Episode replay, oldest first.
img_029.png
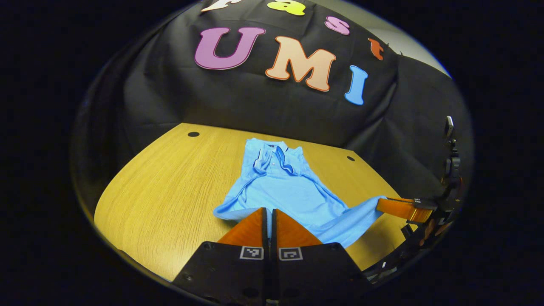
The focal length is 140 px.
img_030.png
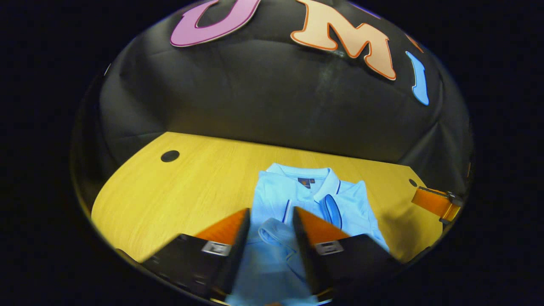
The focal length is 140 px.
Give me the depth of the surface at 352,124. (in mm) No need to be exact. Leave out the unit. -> 320
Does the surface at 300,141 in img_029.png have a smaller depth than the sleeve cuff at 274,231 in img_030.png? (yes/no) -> No.
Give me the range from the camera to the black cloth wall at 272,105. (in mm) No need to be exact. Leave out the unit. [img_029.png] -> 617
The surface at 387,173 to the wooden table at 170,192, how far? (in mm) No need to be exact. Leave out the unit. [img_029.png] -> 1153
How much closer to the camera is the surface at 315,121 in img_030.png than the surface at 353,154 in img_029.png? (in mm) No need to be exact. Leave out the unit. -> 433
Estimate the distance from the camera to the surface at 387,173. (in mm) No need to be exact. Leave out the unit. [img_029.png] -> 692
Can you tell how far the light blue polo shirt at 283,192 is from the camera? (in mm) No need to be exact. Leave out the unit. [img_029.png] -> 352
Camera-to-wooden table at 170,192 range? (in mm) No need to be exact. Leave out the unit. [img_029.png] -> 249
